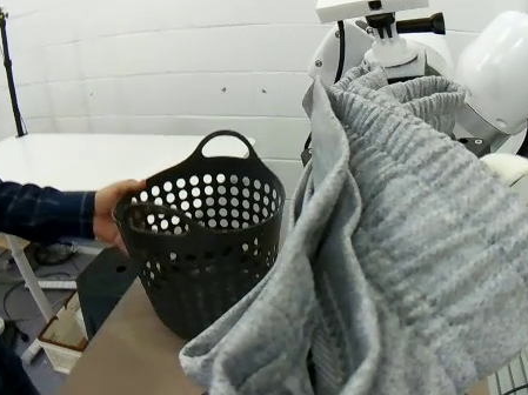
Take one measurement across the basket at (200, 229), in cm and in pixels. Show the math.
True span ≈ 23.7 cm
Edge pixels: (141, 280), (277, 178)
Span in the image = √((277 − 141)² + (280 − 178)²) = 170 px
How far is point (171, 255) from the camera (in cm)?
49.7
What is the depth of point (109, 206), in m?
0.563
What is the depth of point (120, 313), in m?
0.638
